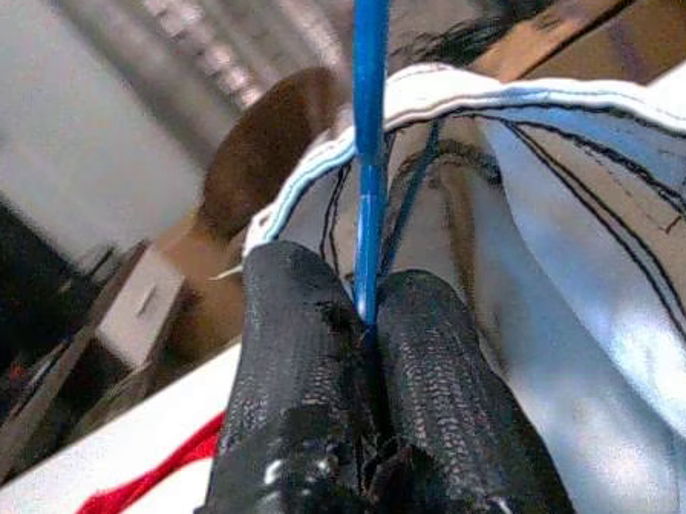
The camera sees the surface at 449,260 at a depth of 14.9 centimetres.
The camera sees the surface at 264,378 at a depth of 6.5 centimetres.
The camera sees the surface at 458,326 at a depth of 7.6 centimetres.
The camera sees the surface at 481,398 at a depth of 6.6 centimetres.
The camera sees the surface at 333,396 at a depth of 6.3 centimetres.
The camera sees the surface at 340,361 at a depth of 6.8 centimetres.
